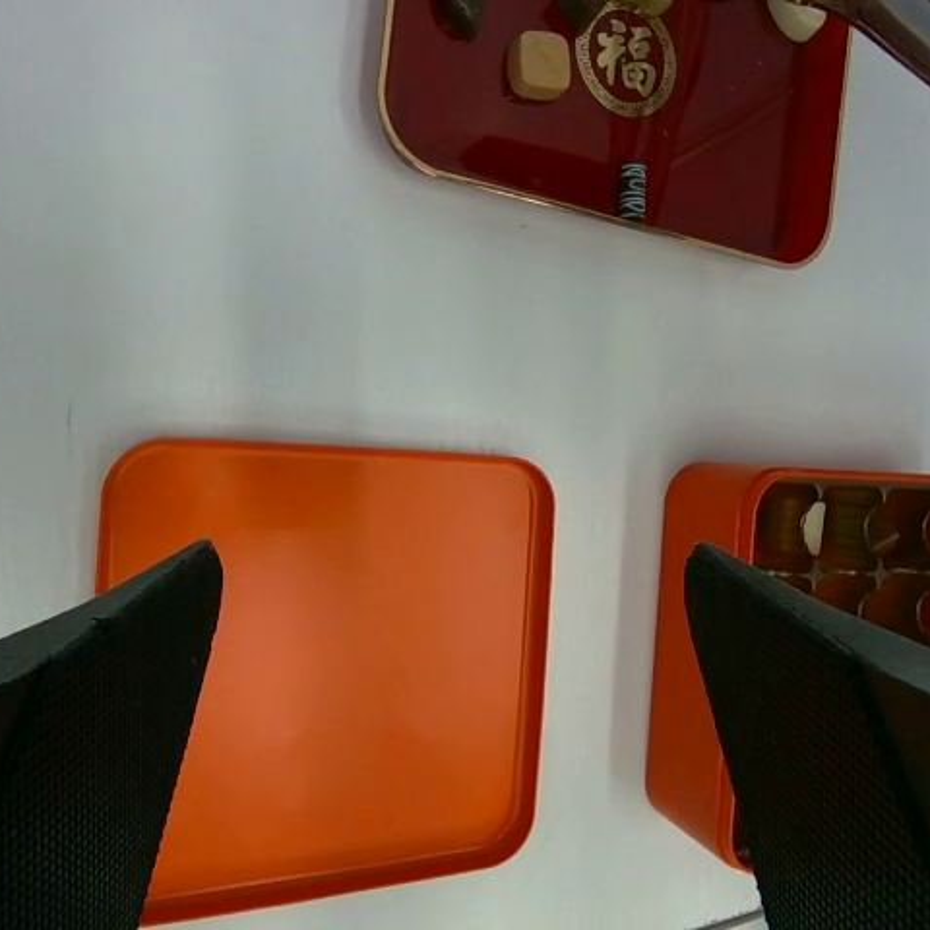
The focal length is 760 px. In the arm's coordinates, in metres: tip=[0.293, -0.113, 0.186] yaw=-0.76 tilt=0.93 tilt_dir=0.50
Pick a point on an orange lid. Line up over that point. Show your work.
Orange lid: at (365, 744)
Spot straight below the gripper: (297, 511)
Gap right in the image ≈ 0.029 m
Gap up in the image ≈ -0.100 m
Image right, in the arm's axes = (cos(yaw), sin(yaw)) = (cos(-0.76), sin(-0.76)) = (0.725, -0.689)
Image up, in the arm's axes = (-sin(yaw), cos(yaw)) = (0.689, 0.725)
Move = gap right × image right + gap up × image up = 0.029 × (0.725, -0.689) + (-0.100) × (0.689, 0.725) = (-0.048, -0.092) m
Goal = tip + move = (0.293, -0.113) + (-0.048, -0.092) = (0.245, -0.205) m
Distance to move = √((-0.048)² + (-0.092)²) = 0.104 m
Lined up already (within 0.02 m)? 0.104 ≥ 0.02, so no
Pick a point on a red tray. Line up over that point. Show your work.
Red tray: at (741, 144)
Spot straight below the gripper: (297, 511)
Gap right in the image ≈ 0.220 m
Gap up in the image ≈ 0.180 m
Image right, in the arm's axes = (cos(yaw), sin(yaw)) = (cos(-0.76), sin(-0.76)) = (0.725, -0.689)
Image up, in the arm's axes = (-sin(yaw), cos(yaw)) = (0.689, 0.725)
Move = gap right × image right + gap up × image up = 0.220 × (0.725, -0.689) + 0.180 × (0.689, 0.725) = (0.284, -0.021) m
Goal = tip + move = (0.293, -0.113) + (0.284, -0.021) = (0.577, -0.134) m
Distance to move = √(0.284² + (-0.021)²) = 0.285 m
Lined up already (within 0.02 m)? 0.285 ≥ 0.02, so no
